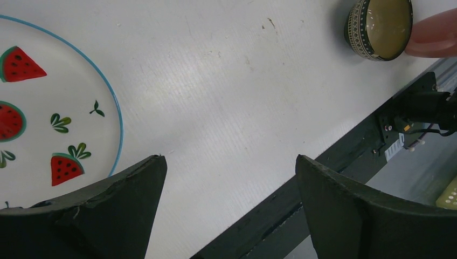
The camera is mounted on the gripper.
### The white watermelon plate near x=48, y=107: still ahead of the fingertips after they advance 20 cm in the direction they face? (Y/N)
N

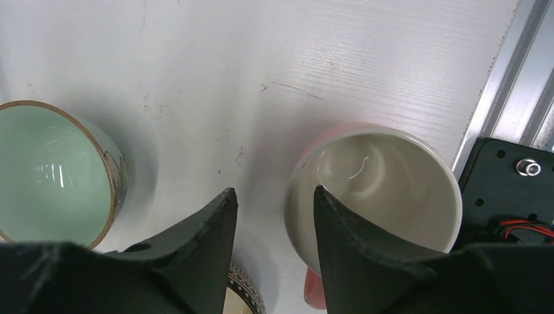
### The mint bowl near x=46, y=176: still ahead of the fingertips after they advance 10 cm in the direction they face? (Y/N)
N

